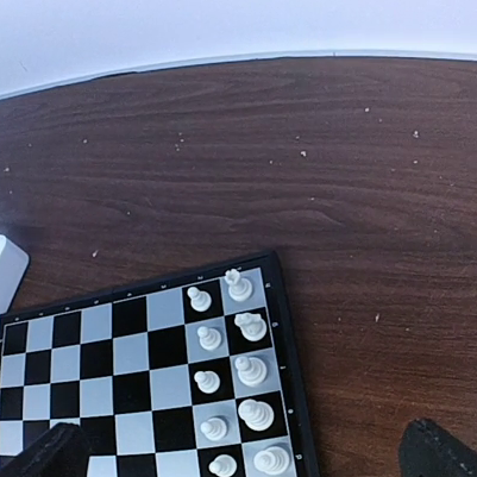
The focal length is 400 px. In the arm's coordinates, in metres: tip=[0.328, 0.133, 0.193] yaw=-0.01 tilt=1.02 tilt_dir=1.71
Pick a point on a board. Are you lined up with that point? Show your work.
Board: at (106, 362)
Spot straight below the gripper: (310, 461)
Error right in the image ≈ -0.154 m
Error up in the image ≈ 0.077 m
Image right, in the arm's axes = (cos(yaw), sin(yaw)) = (cos(-0.01), sin(-0.01)) = (1.000, -0.010)
Image up, in the arm's axes = (-sin(yaw), cos(yaw)) = (0.010, 1.000)
Move = error right · image right + error up · image up = -0.154 · (1.000, -0.010) + 0.077 · (0.010, 1.000) = (-0.153, 0.079) m
Target = tip + move = (0.328, 0.133) + (-0.153, 0.079) = (0.175, 0.212) m
Distance to move = √((-0.153)² + 0.079²) = 0.172 m
Lined up (within 0.02 m)? 0.172 ≥ 0.02, so no
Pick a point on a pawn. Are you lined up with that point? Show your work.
Pawn: at (199, 297)
Spot straight below the gripper: (310, 461)
Error right in the image ≈ -0.070 m
Error up in the image ≈ 0.118 m
Image right, in the arm's axes = (cos(yaw), sin(yaw)) = (cos(-0.01), sin(-0.01)) = (1.000, -0.010)
Image up, in the arm's axes = (-sin(yaw), cos(yaw)) = (0.010, 1.000)
Move = error right · image right + error up · image up = -0.070 · (1.000, -0.010) + 0.118 · (0.010, 1.000) = (-0.069, 0.119) m
Target = tip + move = (0.328, 0.133) + (-0.069, 0.119) = (0.259, 0.252) m
Distance to move = √((-0.069)² + 0.119²) = 0.138 m
Lined up (within 0.02 m)? 0.138 ≥ 0.02, so no
